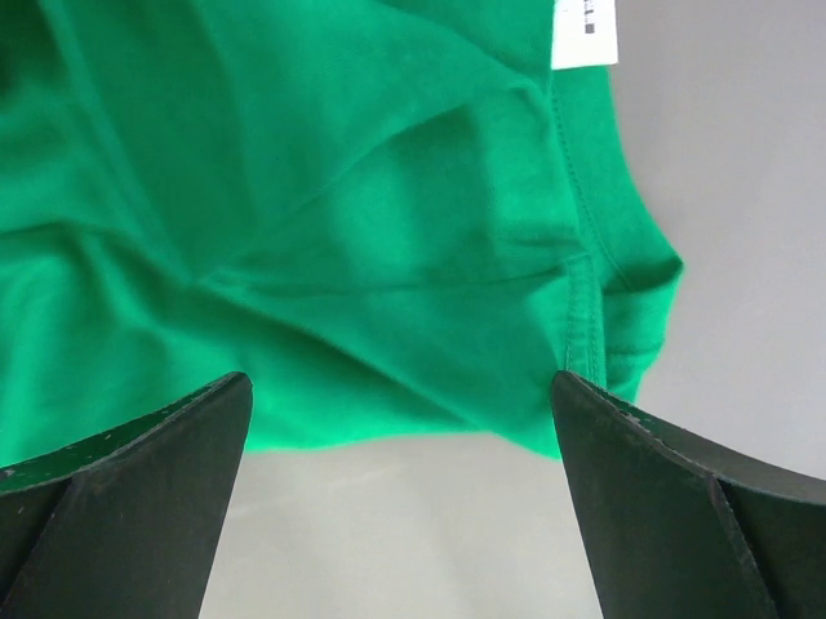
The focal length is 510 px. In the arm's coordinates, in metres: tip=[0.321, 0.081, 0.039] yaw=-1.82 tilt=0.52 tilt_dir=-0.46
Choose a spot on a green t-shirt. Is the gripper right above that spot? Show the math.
Green t-shirt: at (354, 203)
Going straight down, the gripper lands at: (397, 367)
Gap right in the image ≈ -0.011 m
Gap up in the image ≈ 0.051 m
Image right, in the arm's axes = (cos(yaw), sin(yaw)) = (cos(-1.82), sin(-1.82)) = (-0.247, -0.969)
Image up, in the arm's axes = (-sin(yaw), cos(yaw)) = (0.969, -0.247)
Move = gap right × image right + gap up × image up = -0.011 × (-0.247, -0.969) + 0.051 × (0.969, -0.247) = (0.052, -0.002) m
New position = tip + move = (0.321, 0.081) + (0.052, -0.002) = (0.373, 0.079) m
Length of the move = √(0.052² + (-0.002)²) = 0.052 m
Lined up (within 0.02 m)? 0.052 ≥ 0.02, so no
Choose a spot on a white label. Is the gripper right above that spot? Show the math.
White label: at (584, 22)
Going straight down, the gripper lands at: (397, 367)
Gap right in the image ≈ 0.050 m
Gap up in the image ≈ 0.097 m
Image right, in the arm's axes = (cos(yaw), sin(yaw)) = (cos(-1.82), sin(-1.82)) = (-0.247, -0.969)
Image up, in the arm's axes = (-sin(yaw), cos(yaw)) = (0.969, -0.247)
Move = gap right × image right + gap up × image up = 0.050 × (-0.247, -0.969) + 0.097 × (0.969, -0.247) = (0.082, -0.072) m
New position = tip + move = (0.321, 0.081) + (0.082, -0.072) = (0.403, 0.009) m
Length of the move = √(0.082² + (-0.072)²) = 0.109 m
Lined up (within 0.02 m)? 0.109 ≥ 0.02, so no
